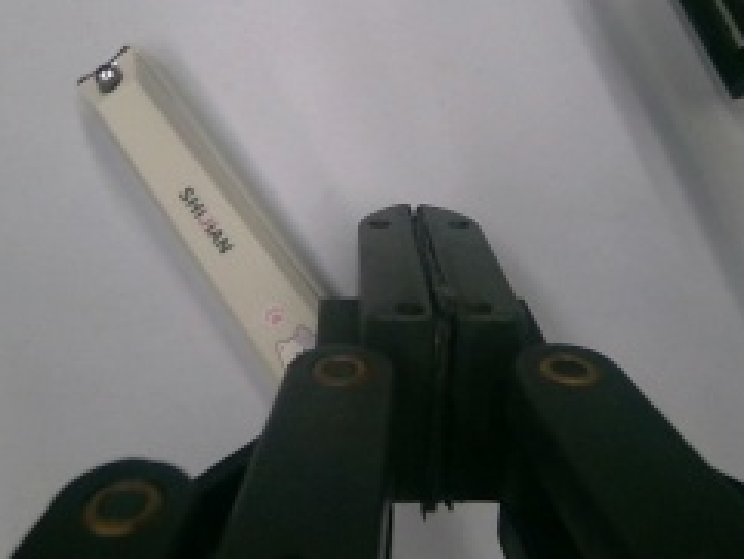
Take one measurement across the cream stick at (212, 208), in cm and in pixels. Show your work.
Actual size ≈ 1.3 cm
Edge pixels: (176, 233), (245, 187)
Apparent size = √((245 − 176)² + (233 − 187)²) = 83 px
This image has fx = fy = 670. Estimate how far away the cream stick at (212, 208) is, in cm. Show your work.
Distance = focal length × actual size / apparent size = 670 × 1.3 / 83 = 10.5 cm
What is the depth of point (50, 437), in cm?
11.4
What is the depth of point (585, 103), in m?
0.113
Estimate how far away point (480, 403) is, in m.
0.075
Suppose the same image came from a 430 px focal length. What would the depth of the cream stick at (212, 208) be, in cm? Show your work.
Distance = focal length × actual size / apparent size = 430 × 1.3 / 83 = 6.7 cm
